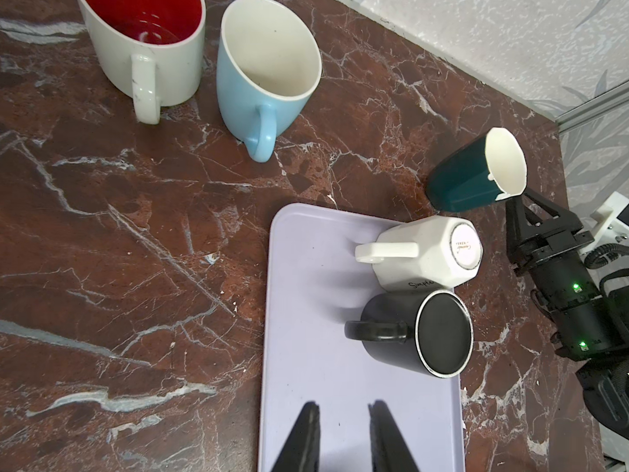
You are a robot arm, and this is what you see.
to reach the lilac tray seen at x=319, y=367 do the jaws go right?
nope
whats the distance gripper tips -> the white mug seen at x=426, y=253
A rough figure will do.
The gap is 227 millimetres.
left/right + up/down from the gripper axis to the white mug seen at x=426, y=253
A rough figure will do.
Move the gripper 86 millimetres right and 48 millimetres down.
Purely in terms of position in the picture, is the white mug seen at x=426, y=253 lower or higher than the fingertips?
The white mug seen at x=426, y=253 is higher in the picture.
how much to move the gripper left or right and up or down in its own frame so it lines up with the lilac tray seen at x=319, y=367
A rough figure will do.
Move 26 millimetres left and 163 millimetres down.
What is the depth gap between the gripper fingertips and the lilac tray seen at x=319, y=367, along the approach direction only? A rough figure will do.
That'd be 173 millimetres.
